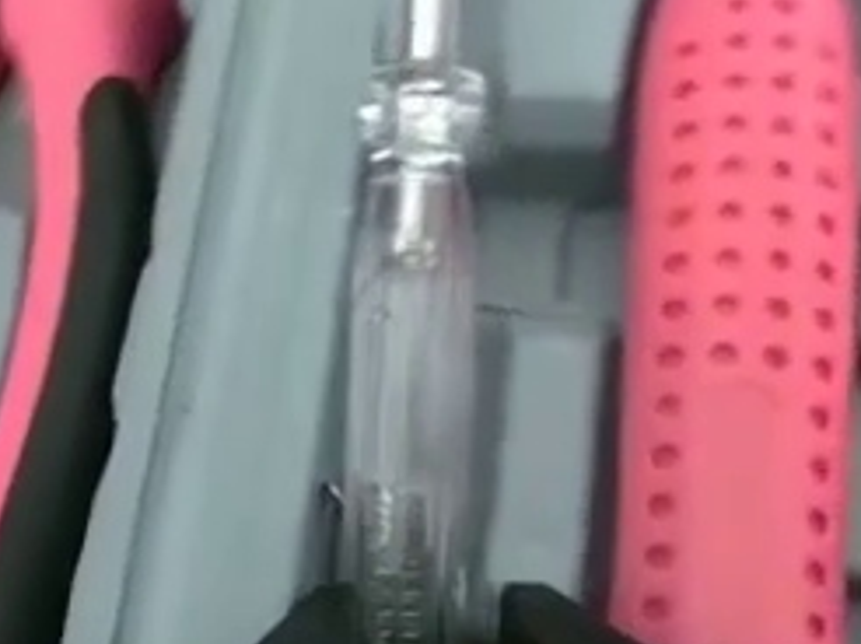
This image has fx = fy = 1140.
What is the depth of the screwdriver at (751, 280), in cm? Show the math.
Actual span ~ 2.0 cm
Endpoints: (629, 279), (856, 282)
Apparent span = sqrt((856 - 629)**2 + (282 - 279)**2) = 227 px
Distance from the camera = focal length * actual span / apparent span = 1140 * 2.0 / 227 = 10.0 cm
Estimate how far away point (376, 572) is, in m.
0.105
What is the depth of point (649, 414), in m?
0.103
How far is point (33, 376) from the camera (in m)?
0.113
